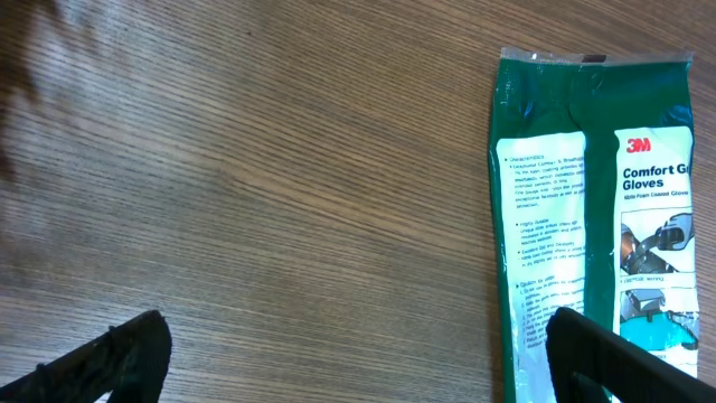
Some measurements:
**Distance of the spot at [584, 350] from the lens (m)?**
0.078 m from the camera.

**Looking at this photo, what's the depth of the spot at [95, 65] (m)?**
Close to 0.163 m.

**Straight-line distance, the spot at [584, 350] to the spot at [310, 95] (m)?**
approx 0.153 m

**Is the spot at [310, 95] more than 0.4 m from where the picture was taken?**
No

